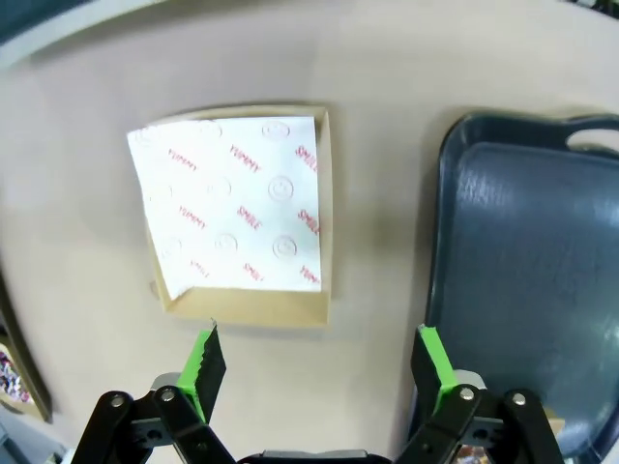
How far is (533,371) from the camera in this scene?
0.843 feet

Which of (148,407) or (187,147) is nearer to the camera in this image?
(148,407)

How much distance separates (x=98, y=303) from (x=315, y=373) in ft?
0.732

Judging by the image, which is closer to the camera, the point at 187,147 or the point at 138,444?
the point at 138,444

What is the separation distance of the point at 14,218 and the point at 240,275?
0.931 feet

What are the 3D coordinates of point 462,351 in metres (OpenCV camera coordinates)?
(0.121, 0.090, 0.259)

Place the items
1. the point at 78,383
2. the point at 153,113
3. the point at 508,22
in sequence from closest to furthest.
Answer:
the point at 508,22
the point at 153,113
the point at 78,383

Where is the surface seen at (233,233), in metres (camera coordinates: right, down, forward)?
(-0.059, -0.005, 0.251)

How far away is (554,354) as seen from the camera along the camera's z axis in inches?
9.83

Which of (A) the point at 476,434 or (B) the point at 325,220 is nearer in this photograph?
(A) the point at 476,434

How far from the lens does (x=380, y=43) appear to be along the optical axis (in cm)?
20.3

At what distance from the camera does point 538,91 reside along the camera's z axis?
196 mm

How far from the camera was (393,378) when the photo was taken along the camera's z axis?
0.280 meters

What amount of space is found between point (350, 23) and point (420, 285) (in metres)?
0.192

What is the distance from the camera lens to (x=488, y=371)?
262 mm

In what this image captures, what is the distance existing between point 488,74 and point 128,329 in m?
0.376

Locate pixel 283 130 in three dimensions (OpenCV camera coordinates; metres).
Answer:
(-0.019, -0.070, 0.216)

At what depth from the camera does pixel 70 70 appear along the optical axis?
9.07 inches

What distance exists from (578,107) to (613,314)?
0.615 feet

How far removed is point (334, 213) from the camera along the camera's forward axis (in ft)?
0.797

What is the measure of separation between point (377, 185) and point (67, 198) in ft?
0.904

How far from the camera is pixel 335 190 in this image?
0.238 m

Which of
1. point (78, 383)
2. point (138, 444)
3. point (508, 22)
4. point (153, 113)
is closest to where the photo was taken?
point (138, 444)
